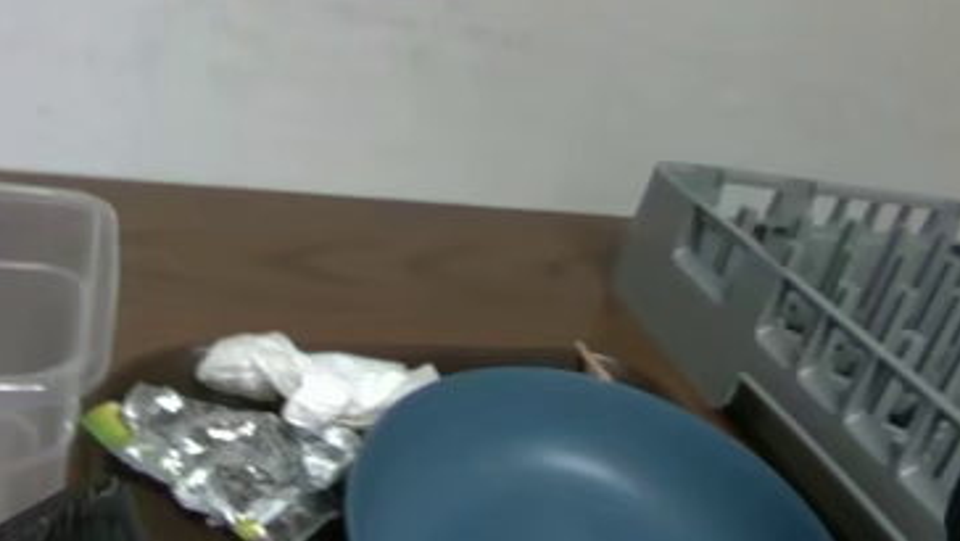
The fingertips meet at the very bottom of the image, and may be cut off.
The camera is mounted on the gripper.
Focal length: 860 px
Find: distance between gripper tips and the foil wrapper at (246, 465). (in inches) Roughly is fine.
11 inches
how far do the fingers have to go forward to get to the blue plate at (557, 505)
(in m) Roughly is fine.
0.22 meters
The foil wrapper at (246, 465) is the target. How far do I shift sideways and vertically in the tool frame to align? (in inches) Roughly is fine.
5 inches left; 7 inches down
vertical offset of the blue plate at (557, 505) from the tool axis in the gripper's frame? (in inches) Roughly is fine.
9 inches down
